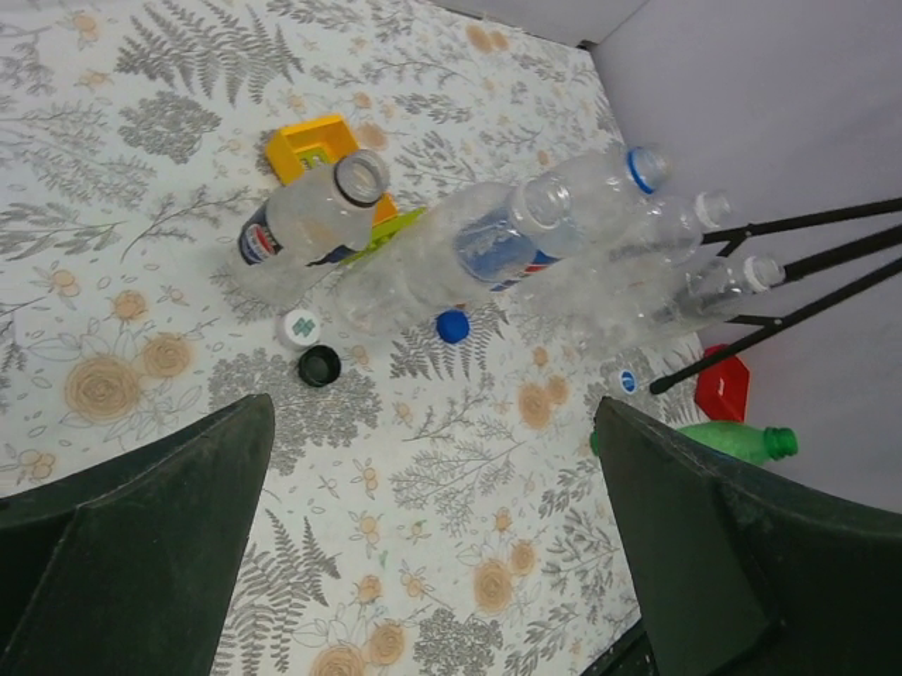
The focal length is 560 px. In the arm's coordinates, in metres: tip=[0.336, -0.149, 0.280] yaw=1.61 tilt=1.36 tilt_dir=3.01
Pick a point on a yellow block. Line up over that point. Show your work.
Yellow block: at (317, 144)
Where the gripper would land: (188, 508)
Gap right in the picture ≈ 0.046 m
Gap up in the picture ≈ 0.301 m
Picture right, in the arm's axes = (cos(yaw), sin(yaw)) = (cos(1.61), sin(1.61)) = (-0.039, 0.999)
Picture up, in the arm's axes = (-sin(yaw), cos(yaw)) = (-0.999, -0.039)
Move = gap right × picture right + gap up × picture up = 0.046 × (-0.039, 0.999) + 0.301 × (-0.999, -0.039) = (-0.302, 0.034) m
Target = tip + move = (0.336, -0.149) + (-0.302, 0.034) = (0.034, -0.115) m
Distance to move = √((-0.302)² + 0.034²) = 0.304 m
Lined up before the move (within 0.02 m)? 0.304 ≥ 0.02, so no
